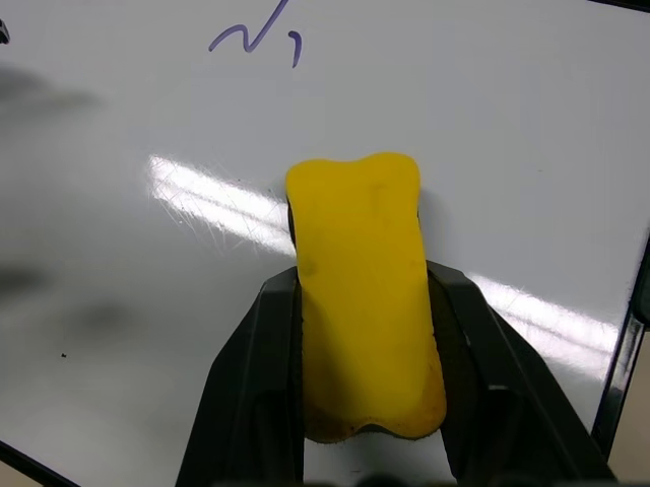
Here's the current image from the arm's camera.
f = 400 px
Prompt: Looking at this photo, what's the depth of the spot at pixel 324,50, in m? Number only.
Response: 0.14

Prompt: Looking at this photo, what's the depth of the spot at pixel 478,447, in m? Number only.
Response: 0.07

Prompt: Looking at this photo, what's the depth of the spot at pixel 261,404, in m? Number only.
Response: 0.06

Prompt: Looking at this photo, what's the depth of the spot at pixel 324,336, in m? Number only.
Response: 0.08

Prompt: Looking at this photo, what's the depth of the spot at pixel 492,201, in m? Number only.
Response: 0.12

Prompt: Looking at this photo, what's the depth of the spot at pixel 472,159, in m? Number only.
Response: 0.12

